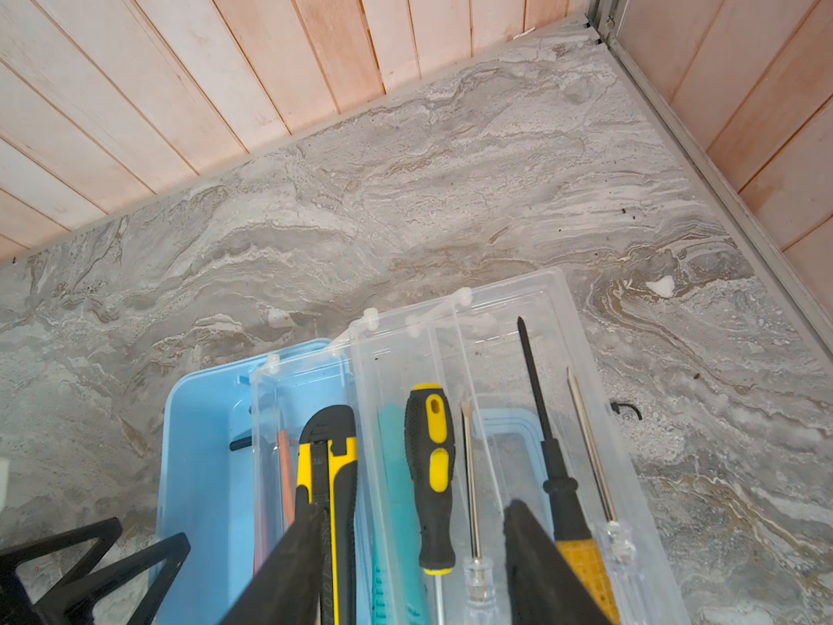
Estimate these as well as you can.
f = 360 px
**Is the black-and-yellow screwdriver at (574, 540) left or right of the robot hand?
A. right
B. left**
A

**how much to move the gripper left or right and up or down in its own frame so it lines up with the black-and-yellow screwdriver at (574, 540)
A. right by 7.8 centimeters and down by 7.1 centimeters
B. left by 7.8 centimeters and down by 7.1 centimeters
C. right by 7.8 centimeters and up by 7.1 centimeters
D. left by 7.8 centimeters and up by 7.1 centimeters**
A

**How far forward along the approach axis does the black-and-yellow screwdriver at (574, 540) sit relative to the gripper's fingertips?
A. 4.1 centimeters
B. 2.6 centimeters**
A

